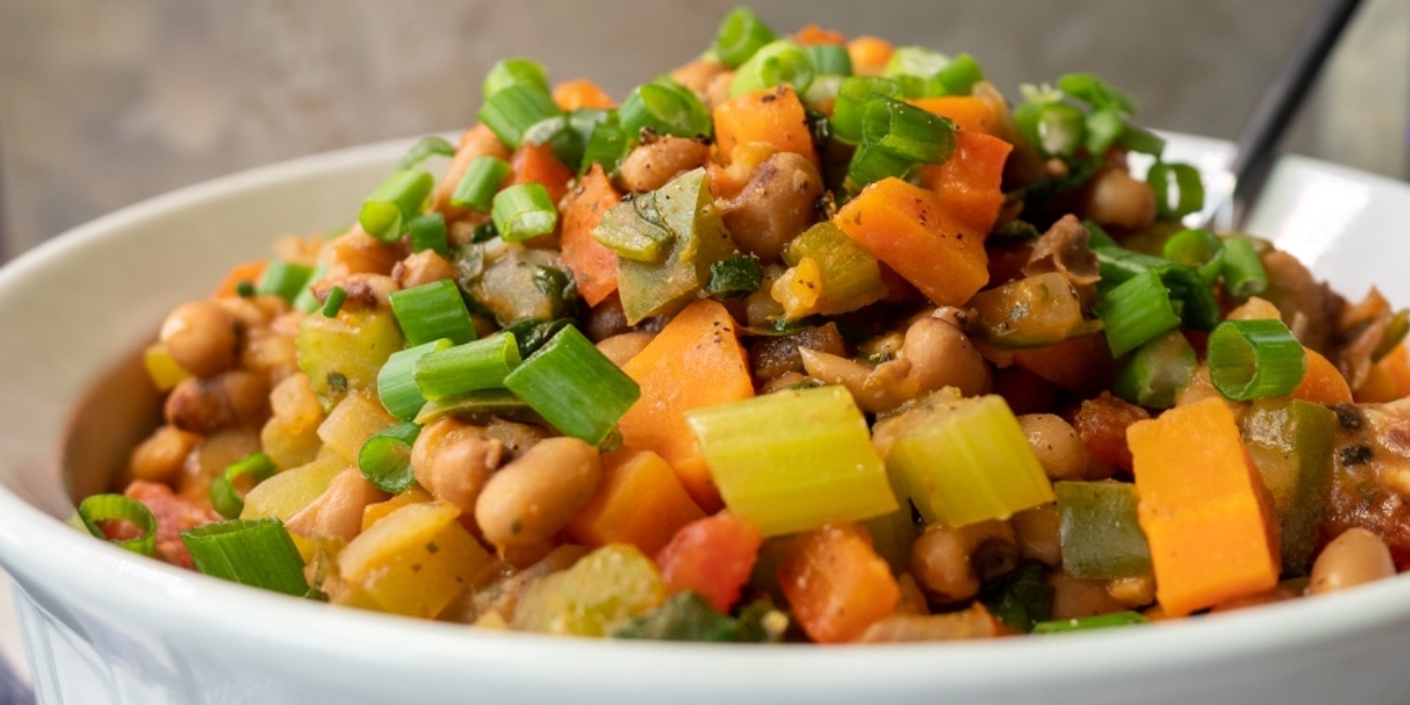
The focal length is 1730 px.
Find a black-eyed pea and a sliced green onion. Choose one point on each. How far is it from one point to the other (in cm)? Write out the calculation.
Black-eyed pea: pixel (539, 492), depth ~ 13.0 cm
Sliced green onion: pixel (573, 386), depth ~ 13.9 cm
Gap across the image ~ 0.8 cm
Depth gap = 13.9 - 13.0 = 0.9 cm
Total distance = sqrt(gap across the image**2 + depth gap**2) = sqrt(0.8**2 + 0.9**2) = 1.2 cm
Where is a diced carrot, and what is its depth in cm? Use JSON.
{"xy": [1202, 508], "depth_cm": 12.9}
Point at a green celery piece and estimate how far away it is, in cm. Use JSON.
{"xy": [792, 459], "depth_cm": 12.8}
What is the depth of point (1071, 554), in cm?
13.6
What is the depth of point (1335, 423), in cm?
14.5
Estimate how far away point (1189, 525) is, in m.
0.129
